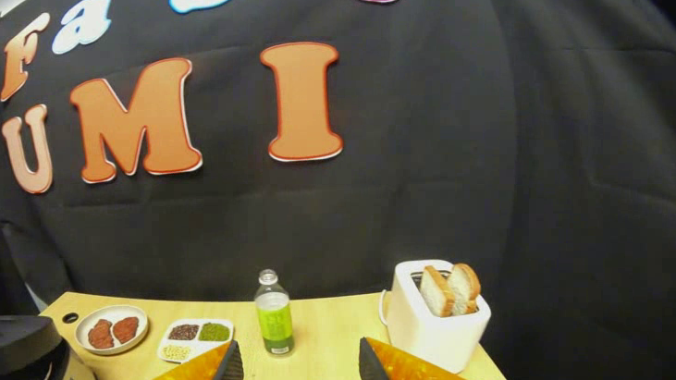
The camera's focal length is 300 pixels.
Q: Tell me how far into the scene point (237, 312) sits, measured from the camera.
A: 609 millimetres
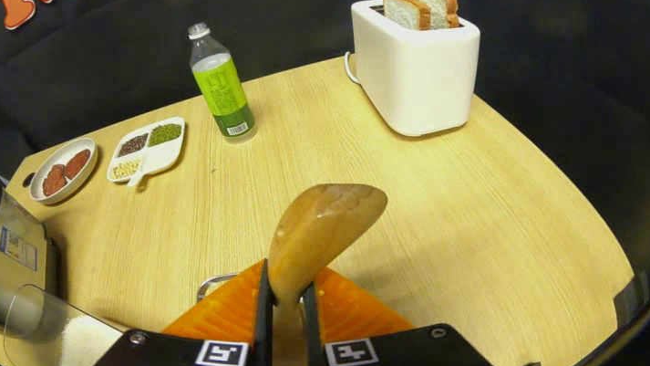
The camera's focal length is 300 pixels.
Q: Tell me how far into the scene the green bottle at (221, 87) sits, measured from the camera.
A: 350 millimetres
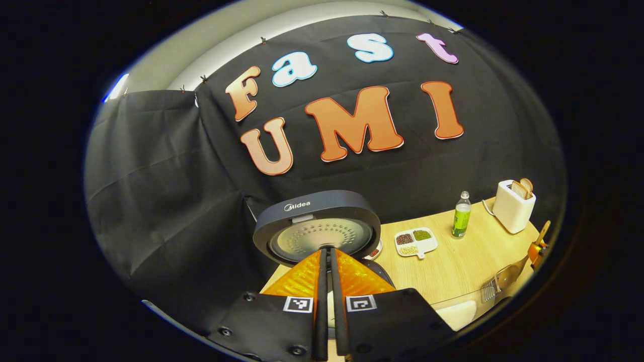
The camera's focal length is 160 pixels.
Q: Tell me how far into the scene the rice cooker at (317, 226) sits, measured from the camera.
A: 251 millimetres
